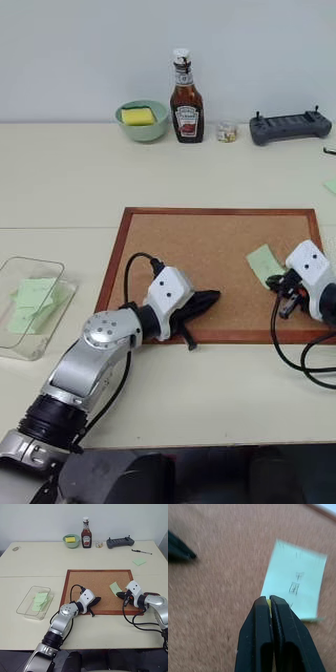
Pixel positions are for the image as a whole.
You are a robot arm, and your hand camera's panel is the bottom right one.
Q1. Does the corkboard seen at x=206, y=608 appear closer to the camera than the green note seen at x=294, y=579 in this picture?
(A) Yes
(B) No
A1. A

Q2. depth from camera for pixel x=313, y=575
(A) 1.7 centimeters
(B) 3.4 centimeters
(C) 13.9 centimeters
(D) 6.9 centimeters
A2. C

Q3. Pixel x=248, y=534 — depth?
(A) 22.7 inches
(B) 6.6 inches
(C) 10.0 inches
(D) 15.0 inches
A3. B

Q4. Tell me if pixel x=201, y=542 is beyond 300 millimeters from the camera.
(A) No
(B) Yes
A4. A

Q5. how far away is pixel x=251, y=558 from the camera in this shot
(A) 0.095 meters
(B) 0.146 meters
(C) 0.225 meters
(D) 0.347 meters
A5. B

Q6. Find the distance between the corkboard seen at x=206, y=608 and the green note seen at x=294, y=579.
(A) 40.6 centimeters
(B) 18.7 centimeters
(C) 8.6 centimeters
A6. C

